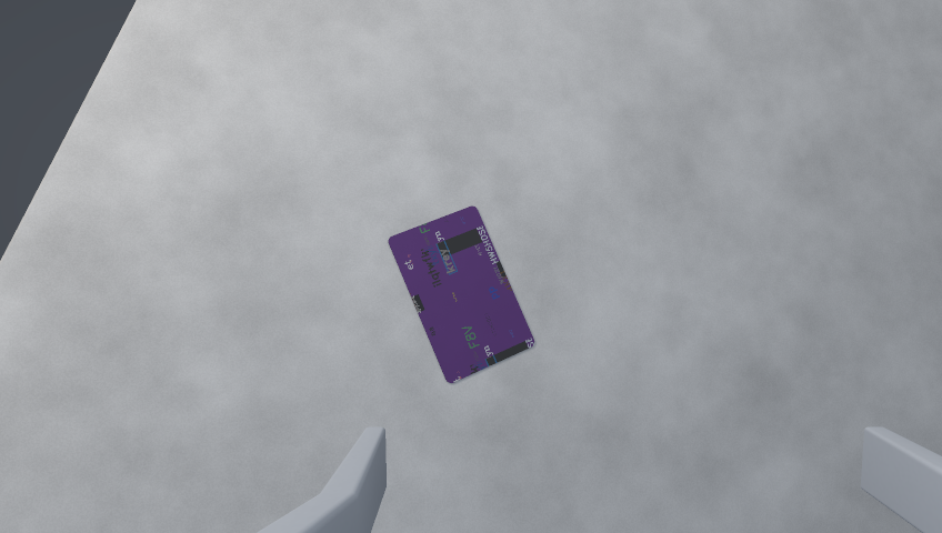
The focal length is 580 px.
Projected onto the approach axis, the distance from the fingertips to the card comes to 8.1 inches.
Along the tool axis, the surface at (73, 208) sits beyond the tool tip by 7.0 inches.
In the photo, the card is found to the left of the gripper.
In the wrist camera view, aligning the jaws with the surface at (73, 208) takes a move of 9.0 inches to the left and 1.9 inches up.
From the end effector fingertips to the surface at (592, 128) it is 10.7 inches.
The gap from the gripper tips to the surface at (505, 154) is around 9.7 inches.
